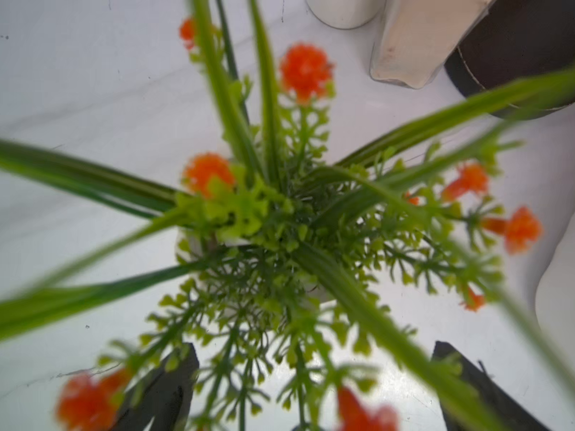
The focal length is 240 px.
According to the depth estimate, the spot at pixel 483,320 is 174 mm from the camera.
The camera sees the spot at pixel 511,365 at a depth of 172 mm.
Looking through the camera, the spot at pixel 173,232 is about 193 mm away.
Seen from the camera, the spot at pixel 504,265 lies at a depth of 171 mm.
